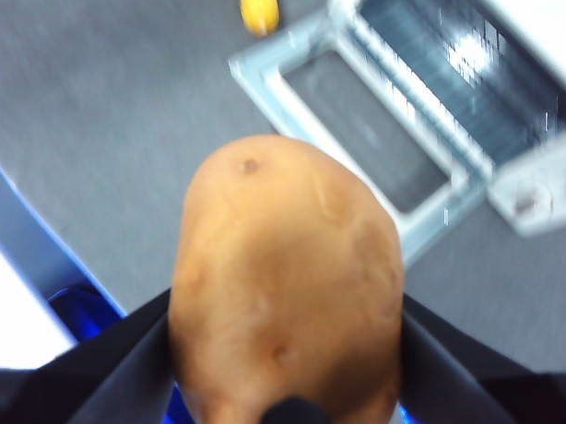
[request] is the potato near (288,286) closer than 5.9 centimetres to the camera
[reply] No
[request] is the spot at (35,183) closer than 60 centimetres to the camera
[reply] Yes
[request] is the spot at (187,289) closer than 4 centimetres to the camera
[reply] No
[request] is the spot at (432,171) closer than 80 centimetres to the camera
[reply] Yes
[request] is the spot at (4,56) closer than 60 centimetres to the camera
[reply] Yes
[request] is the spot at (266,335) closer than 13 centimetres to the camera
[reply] Yes
